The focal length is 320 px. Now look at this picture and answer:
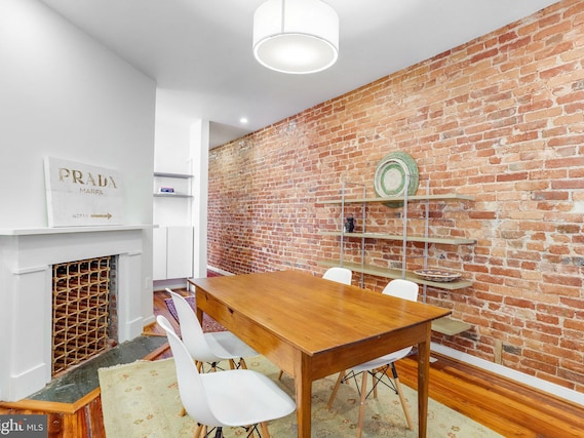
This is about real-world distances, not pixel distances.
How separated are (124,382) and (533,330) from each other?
3.02 meters

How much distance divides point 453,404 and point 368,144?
2521 mm

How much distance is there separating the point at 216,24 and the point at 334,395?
2838 mm

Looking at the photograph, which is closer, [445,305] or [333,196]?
[445,305]

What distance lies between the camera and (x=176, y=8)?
93.8 inches

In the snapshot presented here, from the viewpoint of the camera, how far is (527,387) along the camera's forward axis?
2.25 meters

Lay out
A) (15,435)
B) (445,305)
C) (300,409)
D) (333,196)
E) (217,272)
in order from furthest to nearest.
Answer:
(217,272) → (333,196) → (445,305) → (15,435) → (300,409)

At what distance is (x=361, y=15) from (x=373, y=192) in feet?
5.52

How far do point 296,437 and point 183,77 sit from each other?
137 inches

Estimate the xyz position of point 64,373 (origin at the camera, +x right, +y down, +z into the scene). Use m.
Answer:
(-1.76, 1.20, 2.56)

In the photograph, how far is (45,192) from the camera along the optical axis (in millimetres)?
2503

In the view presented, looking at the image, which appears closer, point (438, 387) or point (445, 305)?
point (438, 387)

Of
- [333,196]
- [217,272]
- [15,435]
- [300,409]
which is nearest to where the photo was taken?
[300,409]

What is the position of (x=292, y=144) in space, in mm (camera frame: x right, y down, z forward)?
(6, -1098, 4703)

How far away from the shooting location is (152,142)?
144 inches

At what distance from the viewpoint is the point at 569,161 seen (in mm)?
2096

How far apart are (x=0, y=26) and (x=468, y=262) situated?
3.80m

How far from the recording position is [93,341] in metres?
2.95

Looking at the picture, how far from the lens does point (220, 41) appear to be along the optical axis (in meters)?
2.79

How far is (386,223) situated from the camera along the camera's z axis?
10.9 feet

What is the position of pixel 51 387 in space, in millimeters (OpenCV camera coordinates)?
(-1713, 1204, 2366)

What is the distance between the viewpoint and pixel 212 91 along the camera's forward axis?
153 inches

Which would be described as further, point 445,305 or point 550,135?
point 445,305
